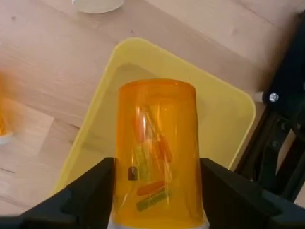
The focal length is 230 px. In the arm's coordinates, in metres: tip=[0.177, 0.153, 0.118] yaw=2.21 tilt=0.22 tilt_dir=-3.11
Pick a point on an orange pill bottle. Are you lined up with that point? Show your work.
Orange pill bottle: at (157, 141)
Going straight down, the gripper lands at: (159, 166)
Gap right in the picture ≈ -0.005 m
Gap up in the picture ≈ 0.016 m
Picture right, in the arm's axes = (cos(yaw), sin(yaw)) = (cos(2.21), sin(2.21)) = (-0.597, 0.803)
Picture up, in the arm's axes = (-sin(yaw), cos(yaw)) = (-0.803, -0.597)
Move = gap right × picture right + gap up × picture up = -0.005 × (-0.597, 0.803) + 0.016 × (-0.803, -0.597) = (-0.010, -0.014) m
Target = tip + move = (0.177, 0.153) + (-0.010, -0.014) = (0.167, 0.139) m
Length of the move = √((-0.010)² + (-0.014)²) = 0.017 m
Lined up (within 0.02 m)? 0.017 < 0.02, so yes
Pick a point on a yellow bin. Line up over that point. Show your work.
Yellow bin: at (233, 112)
Going straight down, the gripper lands at: (159, 166)
Gap right in the picture ≈ 0.112 m
Gap up in the picture ≈ 0.009 m
Picture right, in the arm's axes = (cos(yaw), sin(yaw)) = (cos(2.21), sin(2.21)) = (-0.597, 0.803)
Picture up, in the arm's axes = (-sin(yaw), cos(yaw)) = (-0.803, -0.597)
Move = gap right × picture right + gap up × picture up = 0.112 × (-0.597, 0.803) + 0.009 × (-0.803, -0.597) = (-0.074, 0.085) m
Target = tip + move = (0.177, 0.153) + (-0.074, 0.085) = (0.103, 0.238) m
Length of the move = √((-0.074)² + 0.085²) = 0.113 m
Already lined up (within 0.02 m)? 0.113 ≥ 0.02, so no
